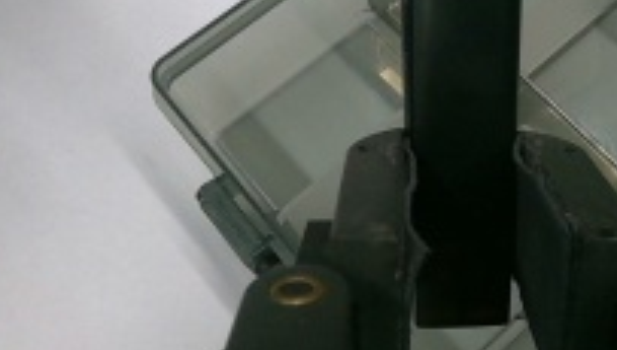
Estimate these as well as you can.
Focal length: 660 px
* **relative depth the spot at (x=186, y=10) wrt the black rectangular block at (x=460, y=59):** 0.124 meters
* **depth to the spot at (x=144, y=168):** 0.197 meters
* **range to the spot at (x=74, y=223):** 0.195 meters
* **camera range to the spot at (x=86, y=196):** 0.197 meters
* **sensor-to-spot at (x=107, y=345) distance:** 0.182 meters
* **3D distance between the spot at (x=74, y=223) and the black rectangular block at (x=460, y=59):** 0.139 meters
